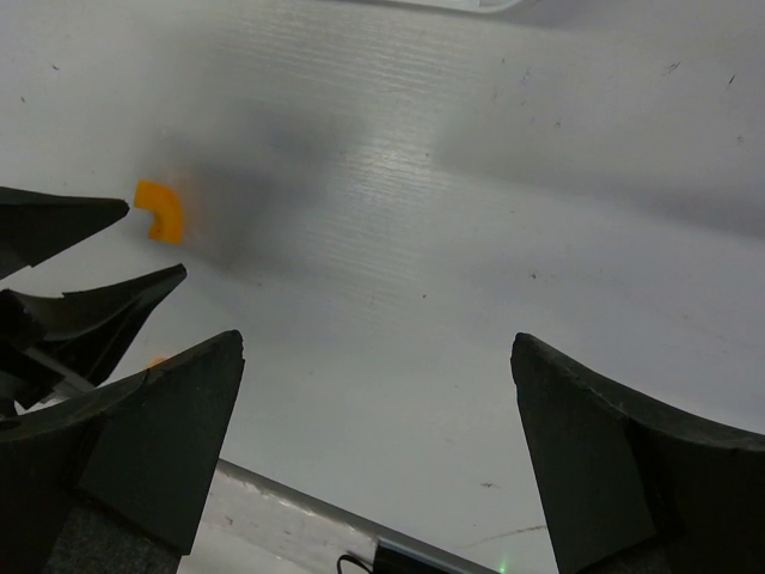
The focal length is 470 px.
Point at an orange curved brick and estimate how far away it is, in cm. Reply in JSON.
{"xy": [155, 197], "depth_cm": 28.1}
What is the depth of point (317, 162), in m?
0.237
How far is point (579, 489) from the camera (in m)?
0.095
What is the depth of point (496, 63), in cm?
18.8
